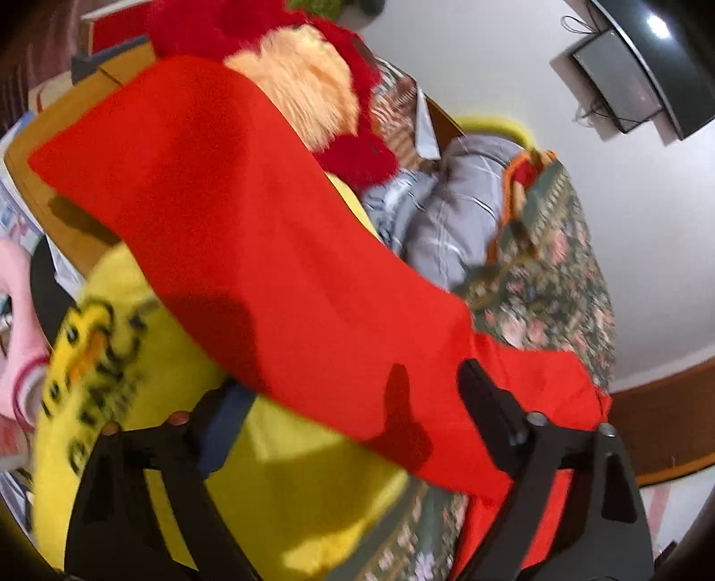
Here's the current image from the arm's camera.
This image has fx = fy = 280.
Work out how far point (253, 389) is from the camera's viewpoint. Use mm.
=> Looks like 101 mm.
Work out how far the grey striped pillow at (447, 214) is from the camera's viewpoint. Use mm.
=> Looks like 288 mm.
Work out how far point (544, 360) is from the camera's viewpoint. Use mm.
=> Looks like 293 mm.
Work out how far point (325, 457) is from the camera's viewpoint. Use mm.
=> Looks like 107 mm.
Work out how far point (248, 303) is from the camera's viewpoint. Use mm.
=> Looks like 106 mm.
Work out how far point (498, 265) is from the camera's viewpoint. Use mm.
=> Looks like 308 mm.
